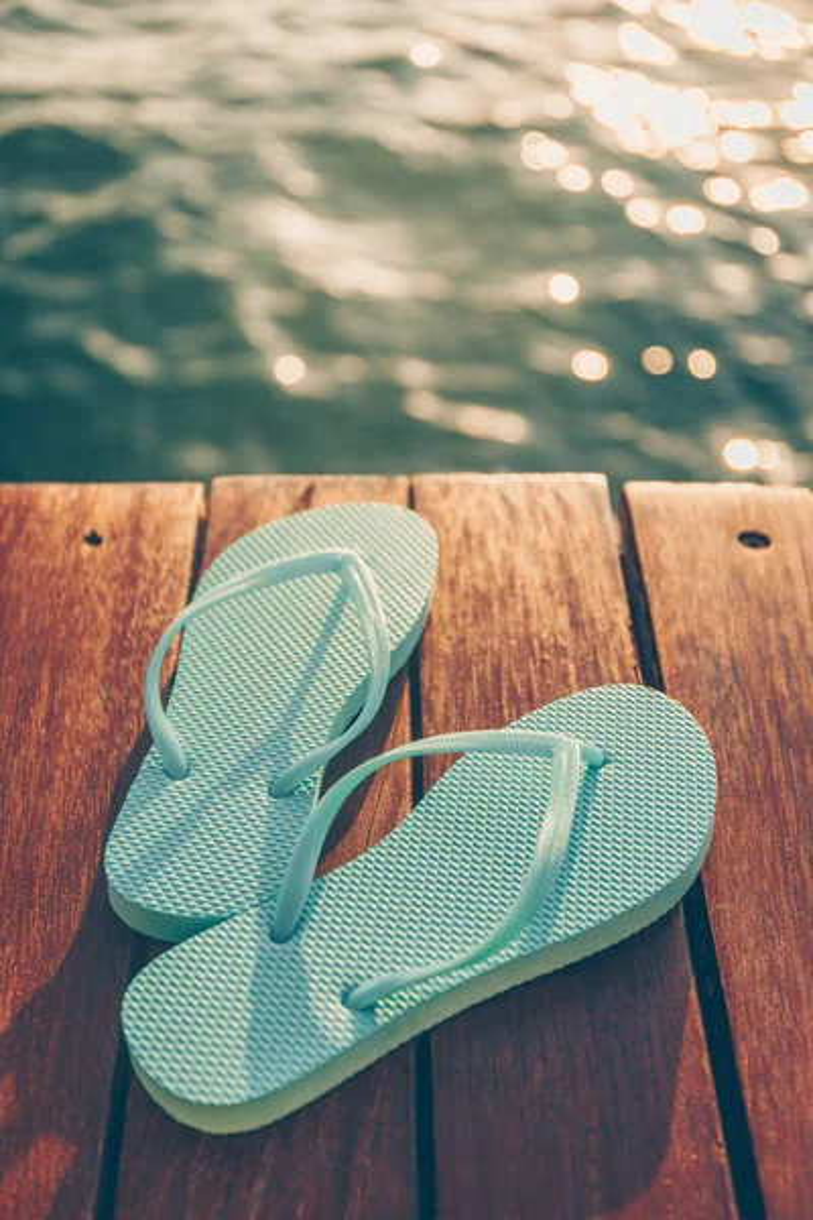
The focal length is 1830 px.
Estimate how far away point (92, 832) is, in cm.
69.7
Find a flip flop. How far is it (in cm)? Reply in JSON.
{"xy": [433, 905], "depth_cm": 66.4}
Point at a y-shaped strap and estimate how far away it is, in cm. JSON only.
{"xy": [535, 873], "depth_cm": 64.1}
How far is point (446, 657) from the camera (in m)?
0.763
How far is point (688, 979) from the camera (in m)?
0.653
